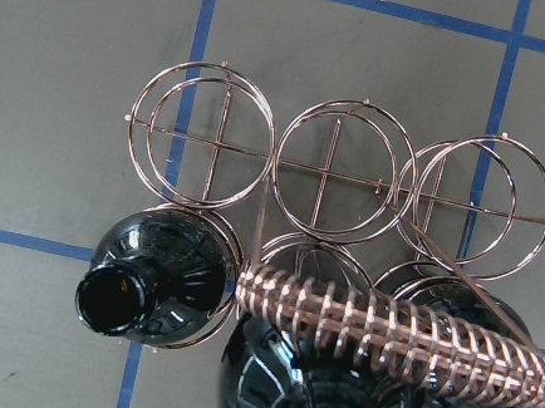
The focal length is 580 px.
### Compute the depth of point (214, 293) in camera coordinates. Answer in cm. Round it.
30 cm

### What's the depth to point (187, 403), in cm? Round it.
47 cm

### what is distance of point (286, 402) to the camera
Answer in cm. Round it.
16 cm

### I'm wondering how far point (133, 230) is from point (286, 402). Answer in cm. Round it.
16 cm

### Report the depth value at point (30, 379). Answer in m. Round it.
0.47 m

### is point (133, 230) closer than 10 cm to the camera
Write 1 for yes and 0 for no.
0

